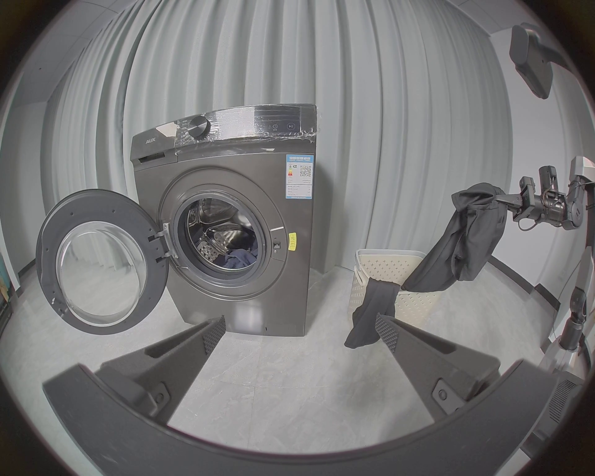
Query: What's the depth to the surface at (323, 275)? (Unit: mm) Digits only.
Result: 1109
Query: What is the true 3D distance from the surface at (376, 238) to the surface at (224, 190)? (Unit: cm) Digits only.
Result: 101.9
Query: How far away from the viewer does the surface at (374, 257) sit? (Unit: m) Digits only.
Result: 0.708
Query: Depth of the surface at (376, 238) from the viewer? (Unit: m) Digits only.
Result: 1.075
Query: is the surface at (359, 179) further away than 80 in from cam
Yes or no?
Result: no
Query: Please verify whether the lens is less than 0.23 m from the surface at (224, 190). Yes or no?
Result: no
